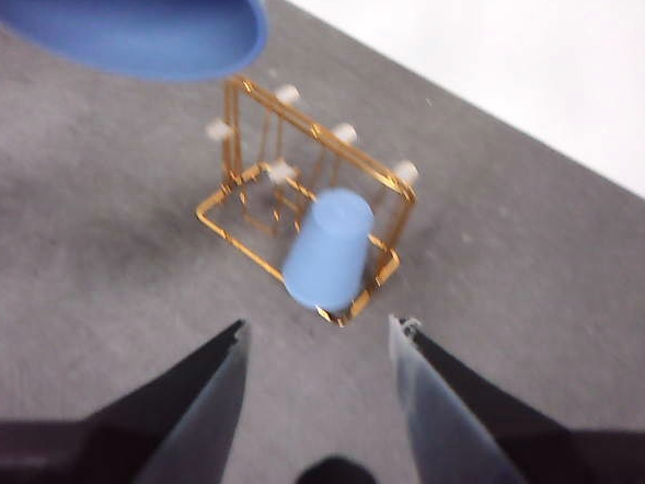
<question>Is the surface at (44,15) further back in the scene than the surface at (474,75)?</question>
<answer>No.</answer>
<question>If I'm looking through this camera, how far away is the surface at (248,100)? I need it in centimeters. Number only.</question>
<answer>74.0</answer>
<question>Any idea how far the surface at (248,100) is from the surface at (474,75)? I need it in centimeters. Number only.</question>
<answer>36.4</answer>
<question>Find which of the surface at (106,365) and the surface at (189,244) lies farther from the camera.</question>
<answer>surface at (189,244)</answer>
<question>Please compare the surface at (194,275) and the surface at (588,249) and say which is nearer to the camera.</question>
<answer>surface at (194,275)</answer>
